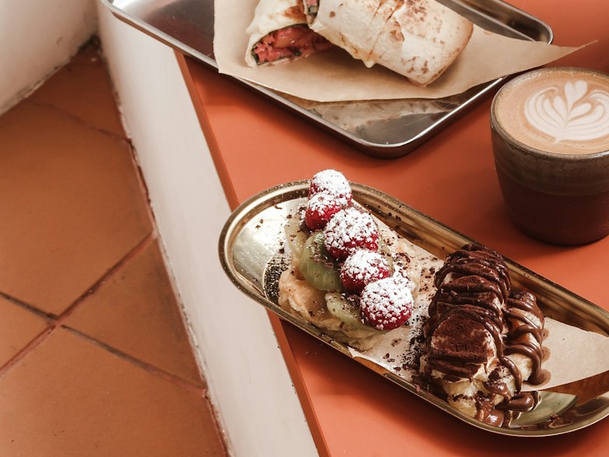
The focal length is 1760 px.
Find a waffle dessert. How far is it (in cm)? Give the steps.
Location: (481, 338)
Edges: (467, 244), (493, 424)
Size in the image = sqrt((493 - 467)^2 + (424 - 244)^2) = 182 px
Actual size ≈ 8.1 cm
Depth = focal length * actual size / size in the image = 1760 * 8.1 / 182 = 78.3 cm
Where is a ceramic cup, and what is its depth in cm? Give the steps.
Location: (568, 150)
Edges: (565, 66), (568, 244)
Size in the image = sqrt((568 - 565)^2 + (244 - 66)^2) = 178 px
Actual size ≈ 8.4 cm
Depth = focal length * actual size / size in the image = 1760 * 8.4 / 178 = 83.1 cm
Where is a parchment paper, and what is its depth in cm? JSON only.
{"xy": [329, 66], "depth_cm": 96.5}
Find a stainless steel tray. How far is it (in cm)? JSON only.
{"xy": [190, 25], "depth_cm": 99.6}
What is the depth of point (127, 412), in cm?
115.2
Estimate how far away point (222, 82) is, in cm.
96.5
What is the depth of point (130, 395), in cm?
116.3
